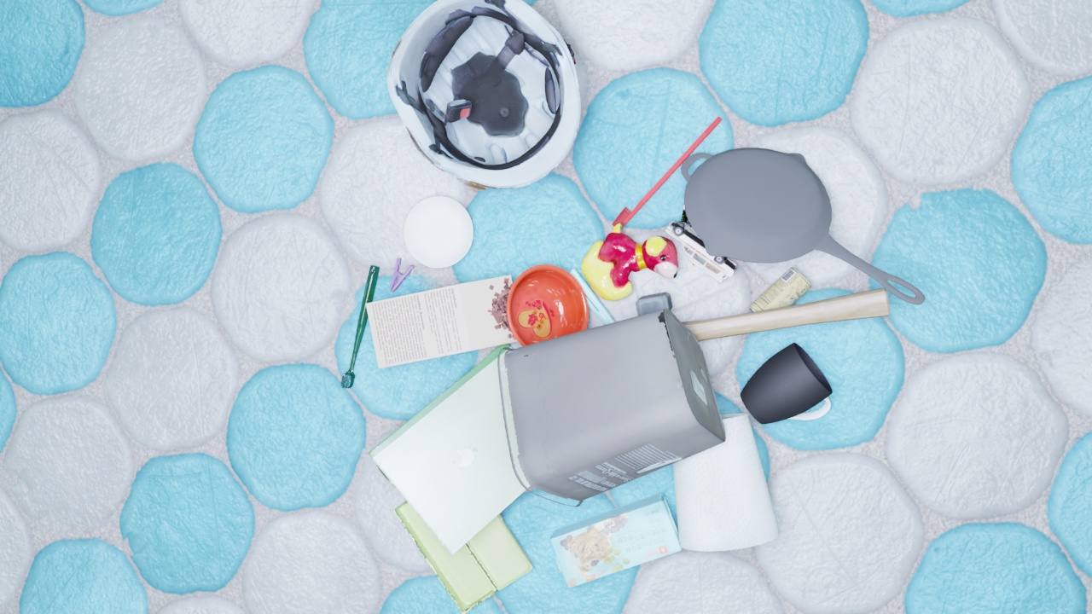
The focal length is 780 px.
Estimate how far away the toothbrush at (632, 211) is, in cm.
110.6
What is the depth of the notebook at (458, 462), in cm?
109.8
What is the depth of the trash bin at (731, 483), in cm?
105.0
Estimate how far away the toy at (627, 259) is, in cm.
109.6
